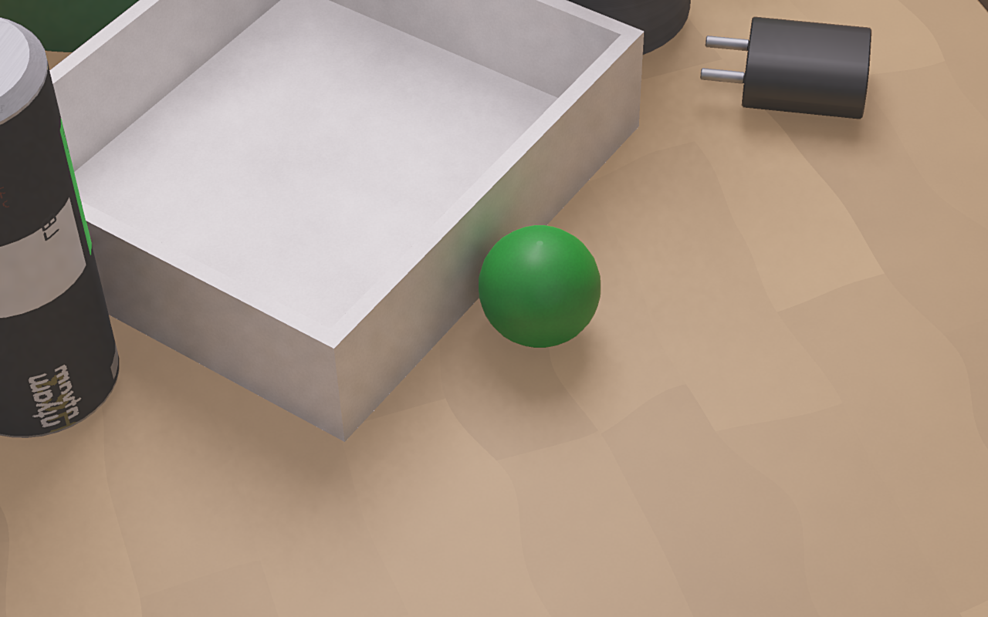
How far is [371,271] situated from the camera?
64.9 cm

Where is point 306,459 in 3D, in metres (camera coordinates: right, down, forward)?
(-0.059, 0.047, 0.598)

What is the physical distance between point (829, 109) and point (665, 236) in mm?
83

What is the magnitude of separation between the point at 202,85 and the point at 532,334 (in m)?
0.188

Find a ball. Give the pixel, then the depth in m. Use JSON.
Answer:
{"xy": [539, 286], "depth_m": 0.600}

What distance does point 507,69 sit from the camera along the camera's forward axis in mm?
715

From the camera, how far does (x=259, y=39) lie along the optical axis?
0.735 meters

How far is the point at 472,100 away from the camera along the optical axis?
2.325ft

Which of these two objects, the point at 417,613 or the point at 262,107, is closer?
the point at 417,613

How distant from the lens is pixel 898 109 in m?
0.706

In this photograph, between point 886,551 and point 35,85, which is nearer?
point 35,85

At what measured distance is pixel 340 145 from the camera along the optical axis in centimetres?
69.3

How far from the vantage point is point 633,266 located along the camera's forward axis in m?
0.653

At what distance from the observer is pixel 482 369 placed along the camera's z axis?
0.622 meters

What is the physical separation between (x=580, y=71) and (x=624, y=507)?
183mm

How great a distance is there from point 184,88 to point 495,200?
156mm

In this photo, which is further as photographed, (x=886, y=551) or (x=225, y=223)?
(x=225, y=223)

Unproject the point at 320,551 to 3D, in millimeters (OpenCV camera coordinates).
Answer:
(-52, 73, 574)
